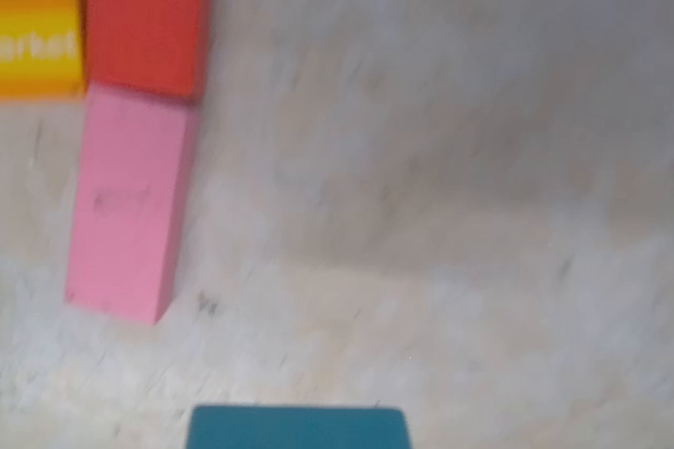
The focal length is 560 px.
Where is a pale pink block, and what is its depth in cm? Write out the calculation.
Location: (137, 151)
Edges: (111, 314), (144, 94)
Apparent span = √((144 - 111)² + (314 - 94)²) = 222 px
Physical span ≈ 5.9 cm
Distance from the camera = focal length × physical span / apparent span = 560 × 5.9 / 222 = 14.9 cm
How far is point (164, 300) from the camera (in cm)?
16.8
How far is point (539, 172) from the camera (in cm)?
16.0
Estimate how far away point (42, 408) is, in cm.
18.7
